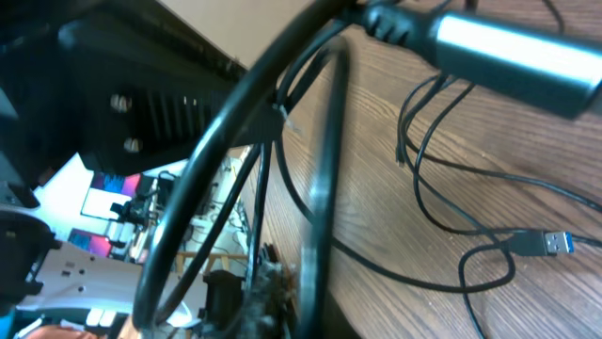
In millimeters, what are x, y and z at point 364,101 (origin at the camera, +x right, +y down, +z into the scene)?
(117, -118, 537)

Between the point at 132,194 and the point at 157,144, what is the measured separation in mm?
2693

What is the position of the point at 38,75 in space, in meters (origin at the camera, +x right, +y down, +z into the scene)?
(-0.080, -0.028, 0.093)

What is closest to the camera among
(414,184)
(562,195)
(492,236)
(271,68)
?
(271,68)

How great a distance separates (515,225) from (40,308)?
47.8 centimetres

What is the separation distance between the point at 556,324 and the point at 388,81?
37.5 centimetres

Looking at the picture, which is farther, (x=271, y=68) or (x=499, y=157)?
(x=499, y=157)

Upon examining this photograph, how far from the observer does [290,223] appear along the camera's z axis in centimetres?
61.2

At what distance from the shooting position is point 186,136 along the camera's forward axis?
5.32 inches

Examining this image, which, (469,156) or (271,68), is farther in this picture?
(469,156)

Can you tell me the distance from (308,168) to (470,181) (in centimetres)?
34.1

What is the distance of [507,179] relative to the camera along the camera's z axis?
0.975 ft

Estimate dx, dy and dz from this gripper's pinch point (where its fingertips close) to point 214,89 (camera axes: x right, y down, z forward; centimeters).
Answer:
(-3.1, -6.4, 1.9)

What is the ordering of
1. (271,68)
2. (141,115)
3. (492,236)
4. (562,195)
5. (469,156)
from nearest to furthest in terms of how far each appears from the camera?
(271,68) → (141,115) → (562,195) → (492,236) → (469,156)

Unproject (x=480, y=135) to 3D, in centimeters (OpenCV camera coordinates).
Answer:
(20.2, -3.6, 33.6)

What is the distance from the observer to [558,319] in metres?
0.23

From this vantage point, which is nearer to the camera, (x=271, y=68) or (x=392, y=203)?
(x=271, y=68)

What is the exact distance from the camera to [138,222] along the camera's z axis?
7.818 ft

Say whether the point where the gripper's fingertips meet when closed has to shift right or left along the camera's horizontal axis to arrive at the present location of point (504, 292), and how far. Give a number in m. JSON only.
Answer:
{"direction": "right", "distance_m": 0.184}

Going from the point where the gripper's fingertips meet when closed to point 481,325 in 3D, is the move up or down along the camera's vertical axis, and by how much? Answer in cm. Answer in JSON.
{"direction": "down", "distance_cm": 10.9}

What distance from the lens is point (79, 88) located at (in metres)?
0.10

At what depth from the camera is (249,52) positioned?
875 millimetres

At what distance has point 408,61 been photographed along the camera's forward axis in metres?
0.47

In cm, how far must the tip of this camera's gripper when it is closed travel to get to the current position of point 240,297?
41.5

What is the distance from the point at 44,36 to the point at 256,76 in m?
0.07

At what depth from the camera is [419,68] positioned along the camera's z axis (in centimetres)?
44.9

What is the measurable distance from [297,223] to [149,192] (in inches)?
90.85
